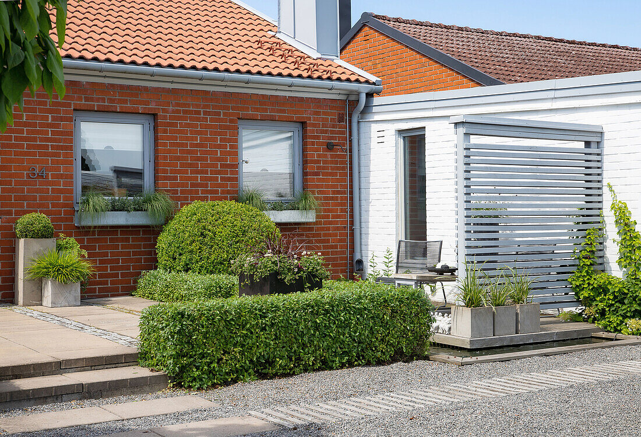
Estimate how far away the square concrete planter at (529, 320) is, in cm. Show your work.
Edges: (528, 303), (528, 333)
Actual size ~ 31.1 cm
Size in pixels = 333 - 303 = 30 px
Focal length ~ 720 px
Distance = focal length * actual size / size in pixels = 720 * 31.1 / 30 = 746.4 cm
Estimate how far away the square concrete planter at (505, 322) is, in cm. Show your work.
Edges: (505, 305), (505, 335)
Actual size ~ 30.4 cm
Size in pixels = 335 - 305 = 30 px
Distance = focal length * actual size / size in pixels = 720 * 30.4 / 30 = 729.6 cm
